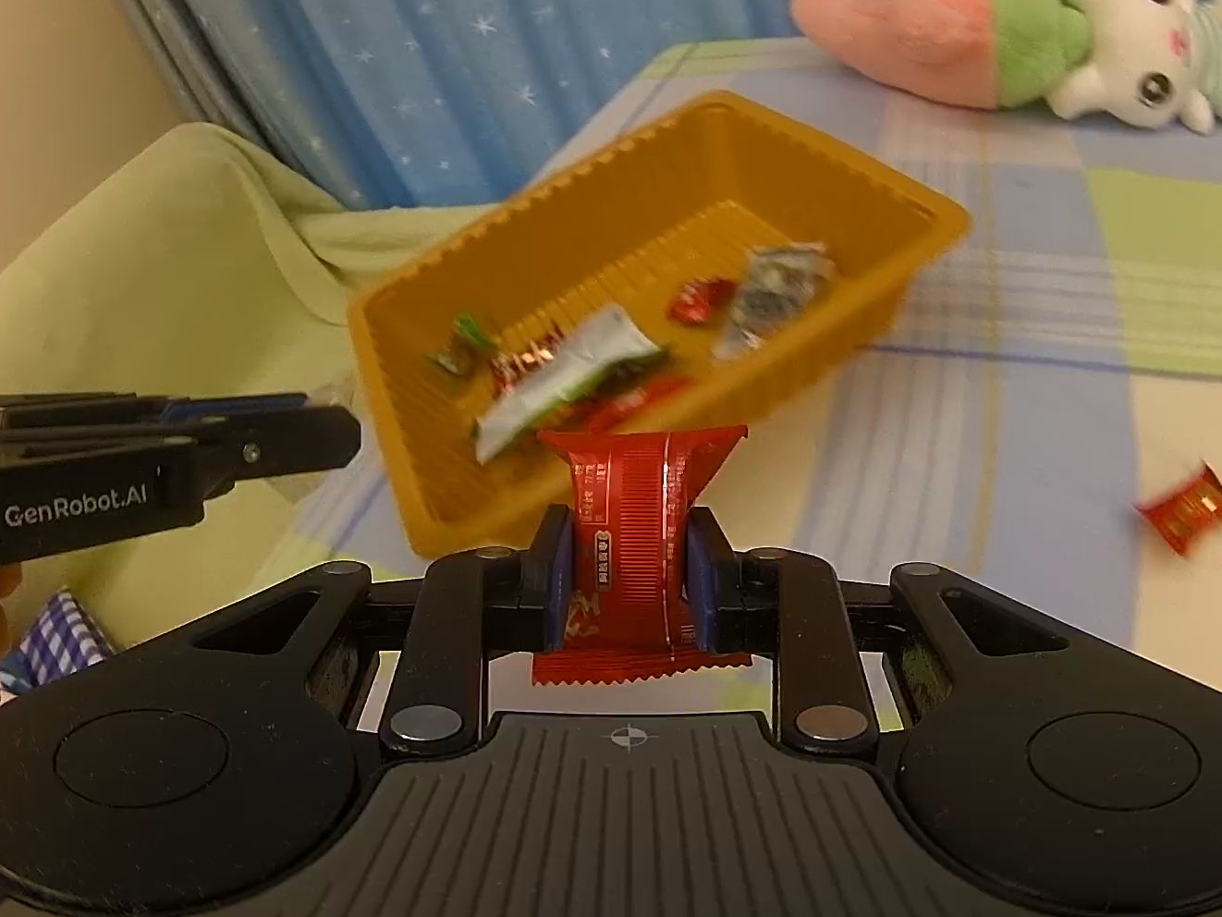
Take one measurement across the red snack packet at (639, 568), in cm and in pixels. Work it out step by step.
True span ≈ 4.9 cm
Edges: (637, 433), (641, 677)
Span in pixels = √((641 - 637)² + (677 - 433)²) = 244 px
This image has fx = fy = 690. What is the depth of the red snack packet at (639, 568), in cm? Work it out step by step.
Depth = focal length · true span / span in pixels = 690 · 4.9 / 244 = 13.9 cm
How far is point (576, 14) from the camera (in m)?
0.790
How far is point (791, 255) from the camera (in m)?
0.353
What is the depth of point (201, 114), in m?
1.135
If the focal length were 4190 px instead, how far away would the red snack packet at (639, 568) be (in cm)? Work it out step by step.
Depth = focal length · true span / span in pixels = 4190 · 4.9 / 244 = 84.1 cm
